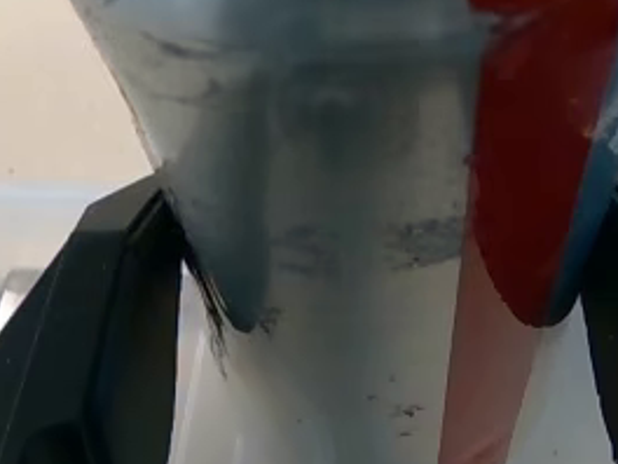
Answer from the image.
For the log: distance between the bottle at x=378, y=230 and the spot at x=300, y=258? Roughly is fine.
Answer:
11 millimetres.
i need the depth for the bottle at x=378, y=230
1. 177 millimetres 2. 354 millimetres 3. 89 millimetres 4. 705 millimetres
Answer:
3.
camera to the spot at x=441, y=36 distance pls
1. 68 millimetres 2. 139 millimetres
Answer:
1.
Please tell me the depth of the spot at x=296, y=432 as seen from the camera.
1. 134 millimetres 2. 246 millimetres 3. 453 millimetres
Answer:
1.
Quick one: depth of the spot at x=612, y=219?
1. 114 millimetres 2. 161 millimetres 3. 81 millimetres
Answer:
1.
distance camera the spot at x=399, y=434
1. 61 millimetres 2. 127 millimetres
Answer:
2.
